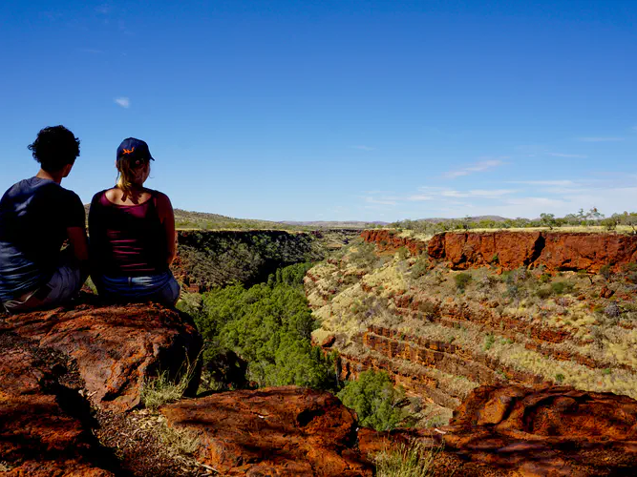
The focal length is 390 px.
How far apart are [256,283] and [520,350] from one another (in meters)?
41.1

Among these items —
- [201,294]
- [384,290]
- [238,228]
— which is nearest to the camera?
[384,290]

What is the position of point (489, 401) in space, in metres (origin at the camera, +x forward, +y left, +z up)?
(4.91, -2.14, -2.04)

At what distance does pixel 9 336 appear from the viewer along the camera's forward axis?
3432 mm

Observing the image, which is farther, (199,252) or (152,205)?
(199,252)

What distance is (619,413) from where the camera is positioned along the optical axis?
13.7 feet

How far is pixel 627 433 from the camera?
13.0 feet

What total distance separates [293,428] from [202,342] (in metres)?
1.59

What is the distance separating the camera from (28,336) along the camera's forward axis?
3.49 meters

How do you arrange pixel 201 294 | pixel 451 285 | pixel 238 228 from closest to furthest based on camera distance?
pixel 451 285 < pixel 201 294 < pixel 238 228

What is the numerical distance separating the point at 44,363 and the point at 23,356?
166 mm

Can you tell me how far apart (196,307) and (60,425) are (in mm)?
34909

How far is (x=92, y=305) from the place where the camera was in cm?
400

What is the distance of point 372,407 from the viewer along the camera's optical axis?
2319 cm

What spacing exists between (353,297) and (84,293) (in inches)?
1350

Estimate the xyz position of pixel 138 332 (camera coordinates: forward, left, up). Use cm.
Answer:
(350, 161, -84)

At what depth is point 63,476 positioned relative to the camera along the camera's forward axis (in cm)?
195

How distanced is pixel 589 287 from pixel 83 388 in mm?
25865

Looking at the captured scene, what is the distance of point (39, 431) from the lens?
223 cm

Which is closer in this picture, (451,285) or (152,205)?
(152,205)

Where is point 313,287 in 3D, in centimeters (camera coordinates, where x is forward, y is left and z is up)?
(4881, 59, -614)

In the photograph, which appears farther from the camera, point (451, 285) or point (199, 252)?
point (199, 252)

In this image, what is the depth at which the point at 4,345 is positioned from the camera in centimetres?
326
